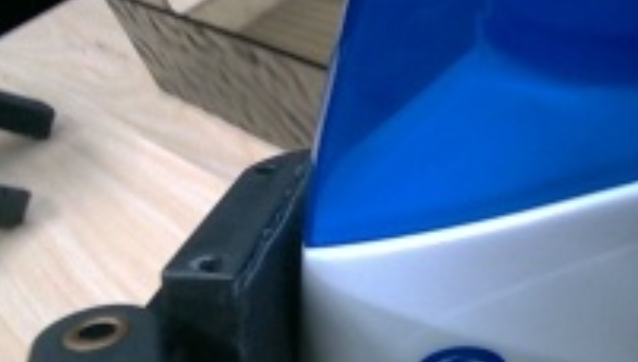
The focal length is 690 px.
Prompt: Compared with pixel (188, 147), is the bottle at (569, 239) farther from the camera? True or false?
Response: False

Prompt: Compute the depth of the bin at (233, 4) in camera coordinates. Measure in centimetres. Use a full sentence.
Response: From the look of it, the bin at (233, 4) is 48.1 centimetres from the camera.

Prompt: What's the straight distance from the bin at (233, 4) over to pixel (134, 331)? Measure in centimetres. Use a full sentence.
Response: A straight line from the bin at (233, 4) to pixel (134, 331) would be 43.5 centimetres long.

Prompt: Estimate how far from the lens pixel (20, 214) is. Measure in centimetres. Use a full sentence.
Response: From the look of it, pixel (20, 214) is 39.5 centimetres from the camera.

Prompt: Where along the depth axis is pixel (134, 331), counting from the camera? Measure in centimetres. Use a full sentence.
Response: From the look of it, pixel (134, 331) is 7.0 centimetres from the camera.

